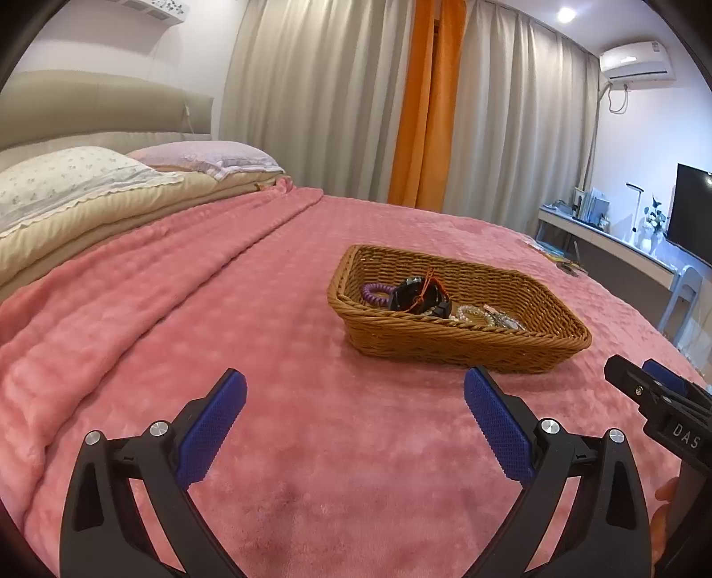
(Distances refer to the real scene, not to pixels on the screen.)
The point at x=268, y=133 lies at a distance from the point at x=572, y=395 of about 2181 mm.
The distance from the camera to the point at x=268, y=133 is 1712 mm.
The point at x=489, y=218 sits 1876 mm from the camera.
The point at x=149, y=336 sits 214 mm from the camera.
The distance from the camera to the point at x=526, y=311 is 340 mm.
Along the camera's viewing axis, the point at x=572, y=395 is 210 mm out.
